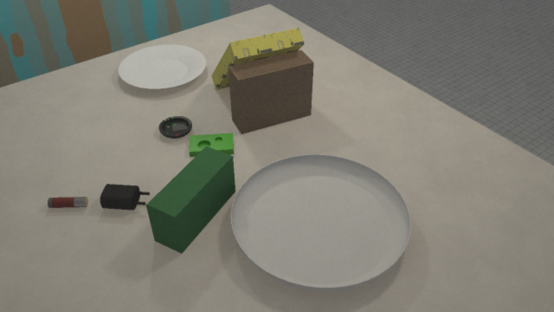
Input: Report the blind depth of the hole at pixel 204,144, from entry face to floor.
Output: 6 millimeters
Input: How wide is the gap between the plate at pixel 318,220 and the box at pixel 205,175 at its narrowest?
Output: 16 millimeters
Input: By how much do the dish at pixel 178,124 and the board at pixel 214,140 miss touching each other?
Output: 8 millimeters
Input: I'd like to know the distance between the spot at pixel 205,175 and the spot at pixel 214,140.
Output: 152 millimeters
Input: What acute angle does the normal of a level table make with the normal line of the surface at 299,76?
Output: 90°
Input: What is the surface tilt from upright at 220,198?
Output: 0°
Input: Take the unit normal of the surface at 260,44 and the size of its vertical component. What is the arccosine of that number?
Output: 44°
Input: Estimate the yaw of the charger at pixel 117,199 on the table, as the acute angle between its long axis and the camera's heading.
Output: 85°
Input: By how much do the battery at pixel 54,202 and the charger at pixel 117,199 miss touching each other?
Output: 22 millimeters
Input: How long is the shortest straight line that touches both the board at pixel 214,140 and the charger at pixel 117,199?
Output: 98 millimeters
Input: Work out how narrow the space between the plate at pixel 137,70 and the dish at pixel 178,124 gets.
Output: 80 millimeters
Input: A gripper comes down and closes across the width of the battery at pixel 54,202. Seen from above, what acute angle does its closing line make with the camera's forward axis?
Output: 2°
